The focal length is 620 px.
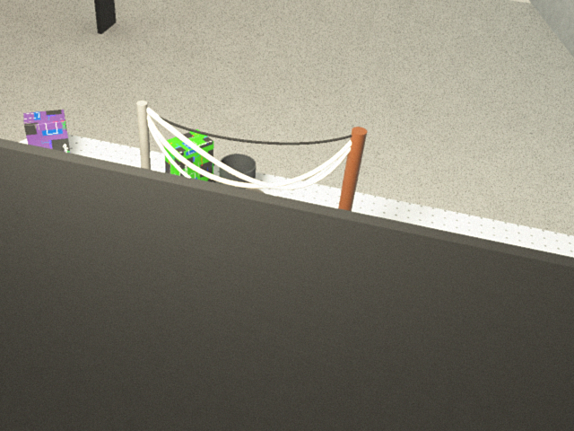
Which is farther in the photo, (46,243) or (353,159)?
(353,159)

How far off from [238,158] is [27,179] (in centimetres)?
68.1

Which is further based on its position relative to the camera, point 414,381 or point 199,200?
point 414,381

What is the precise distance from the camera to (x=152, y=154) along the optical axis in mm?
1657

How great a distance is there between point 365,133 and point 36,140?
0.807m

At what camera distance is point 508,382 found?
0.916 meters

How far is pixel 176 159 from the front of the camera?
1414mm

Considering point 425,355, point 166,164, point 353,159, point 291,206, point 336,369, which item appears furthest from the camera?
point 166,164

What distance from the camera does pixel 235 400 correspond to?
3.611ft

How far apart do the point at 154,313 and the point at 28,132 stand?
67.6 cm

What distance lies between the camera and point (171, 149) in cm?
104.7

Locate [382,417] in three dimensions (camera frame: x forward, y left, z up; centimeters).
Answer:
(103.1, -15.6, -33.0)

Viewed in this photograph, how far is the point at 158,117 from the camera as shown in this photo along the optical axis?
1004mm

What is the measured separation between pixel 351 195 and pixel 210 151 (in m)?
0.412

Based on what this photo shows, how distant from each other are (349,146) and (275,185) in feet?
0.495

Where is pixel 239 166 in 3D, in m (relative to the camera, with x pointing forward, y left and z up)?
(1.531, 0.118, 0.121)

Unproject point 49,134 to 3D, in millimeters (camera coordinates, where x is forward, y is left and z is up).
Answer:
(1453, 564, 193)

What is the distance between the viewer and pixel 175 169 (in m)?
1.435

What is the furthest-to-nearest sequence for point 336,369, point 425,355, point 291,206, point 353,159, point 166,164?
point 166,164
point 353,159
point 336,369
point 425,355
point 291,206

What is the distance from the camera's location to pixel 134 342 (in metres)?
1.068

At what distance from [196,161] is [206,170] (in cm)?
4.6

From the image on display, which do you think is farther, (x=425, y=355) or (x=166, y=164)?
(x=166, y=164)

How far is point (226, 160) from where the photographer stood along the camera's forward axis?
1.505 metres
